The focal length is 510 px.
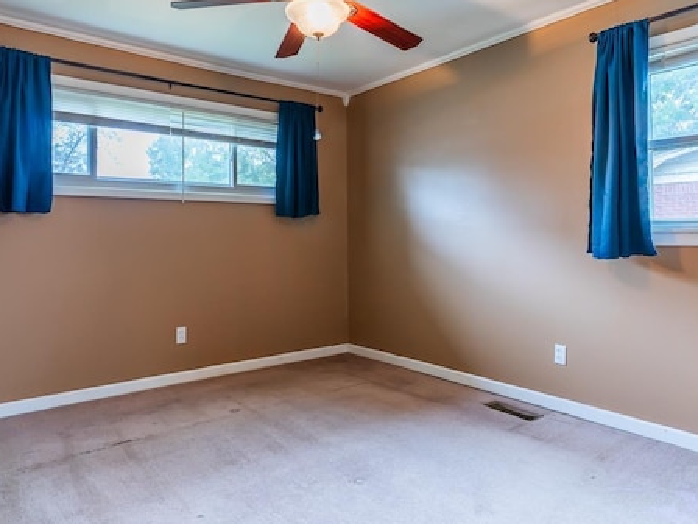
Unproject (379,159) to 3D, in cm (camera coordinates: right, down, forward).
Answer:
(27, -92, 449)

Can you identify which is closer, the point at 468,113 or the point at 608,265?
the point at 608,265

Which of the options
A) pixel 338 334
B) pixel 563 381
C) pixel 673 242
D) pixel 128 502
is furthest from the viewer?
pixel 338 334

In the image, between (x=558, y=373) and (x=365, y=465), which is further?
(x=558, y=373)

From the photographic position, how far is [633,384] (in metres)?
2.89

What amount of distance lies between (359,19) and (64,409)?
2.96 m

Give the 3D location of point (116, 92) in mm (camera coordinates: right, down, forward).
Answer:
(-1641, -1192, 3501)

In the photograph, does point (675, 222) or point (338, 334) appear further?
point (338, 334)

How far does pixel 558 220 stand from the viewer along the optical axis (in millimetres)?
3197

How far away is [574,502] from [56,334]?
315 centimetres

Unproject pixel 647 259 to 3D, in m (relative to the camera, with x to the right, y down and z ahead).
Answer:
(1.64, -0.02, 2.80)

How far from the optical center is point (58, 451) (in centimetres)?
263

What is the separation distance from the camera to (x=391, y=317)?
445 centimetres

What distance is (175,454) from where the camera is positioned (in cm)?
260

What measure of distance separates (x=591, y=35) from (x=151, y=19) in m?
2.68

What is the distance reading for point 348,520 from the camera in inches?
79.5

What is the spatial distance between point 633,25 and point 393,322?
275 centimetres

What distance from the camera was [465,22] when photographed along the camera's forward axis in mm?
3231

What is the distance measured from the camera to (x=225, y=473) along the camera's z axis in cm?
240

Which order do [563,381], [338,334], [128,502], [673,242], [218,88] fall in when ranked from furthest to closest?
[338,334] > [218,88] > [563,381] > [673,242] > [128,502]

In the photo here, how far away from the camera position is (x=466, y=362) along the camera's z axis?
12.5ft

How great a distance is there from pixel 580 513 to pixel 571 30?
267 centimetres

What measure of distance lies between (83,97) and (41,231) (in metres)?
0.95
